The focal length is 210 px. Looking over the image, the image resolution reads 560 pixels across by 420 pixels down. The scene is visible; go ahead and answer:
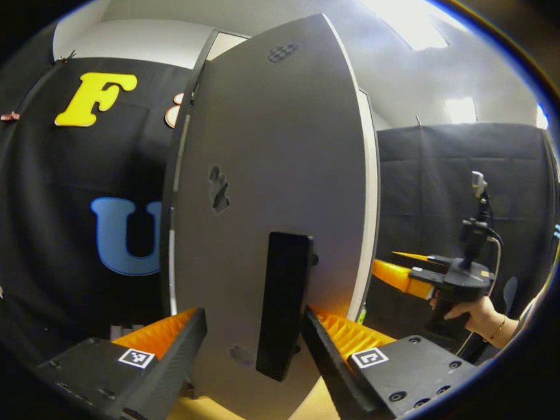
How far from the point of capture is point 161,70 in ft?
2.152

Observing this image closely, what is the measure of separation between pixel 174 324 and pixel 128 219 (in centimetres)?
69.0

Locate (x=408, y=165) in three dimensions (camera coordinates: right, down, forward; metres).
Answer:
(0.886, -0.343, 1.193)

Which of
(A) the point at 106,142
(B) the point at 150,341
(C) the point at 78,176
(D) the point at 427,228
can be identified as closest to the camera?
(B) the point at 150,341

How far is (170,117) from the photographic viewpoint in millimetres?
712

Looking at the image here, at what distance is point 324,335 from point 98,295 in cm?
83.6

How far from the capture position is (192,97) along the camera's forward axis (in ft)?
1.018

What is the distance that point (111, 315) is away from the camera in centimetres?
50.3

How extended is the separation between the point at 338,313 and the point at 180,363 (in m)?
0.108

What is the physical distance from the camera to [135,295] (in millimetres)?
600

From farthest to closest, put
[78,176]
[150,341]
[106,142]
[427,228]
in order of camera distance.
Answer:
1. [427,228]
2. [106,142]
3. [78,176]
4. [150,341]

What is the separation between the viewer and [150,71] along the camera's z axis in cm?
61.4

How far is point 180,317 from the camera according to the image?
0.115 m

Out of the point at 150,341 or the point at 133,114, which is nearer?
the point at 150,341

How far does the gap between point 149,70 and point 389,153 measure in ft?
5.228

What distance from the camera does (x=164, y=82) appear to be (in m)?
0.676

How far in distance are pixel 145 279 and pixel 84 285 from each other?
10.32 inches

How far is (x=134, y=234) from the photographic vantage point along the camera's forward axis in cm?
61.9

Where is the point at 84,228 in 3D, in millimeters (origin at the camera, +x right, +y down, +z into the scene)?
(-664, 72, 470)

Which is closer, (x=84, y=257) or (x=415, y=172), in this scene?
(x=84, y=257)

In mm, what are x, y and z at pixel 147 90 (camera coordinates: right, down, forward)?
(-550, -602, 620)

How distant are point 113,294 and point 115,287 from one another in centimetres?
3.8

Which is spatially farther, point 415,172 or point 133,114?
point 415,172
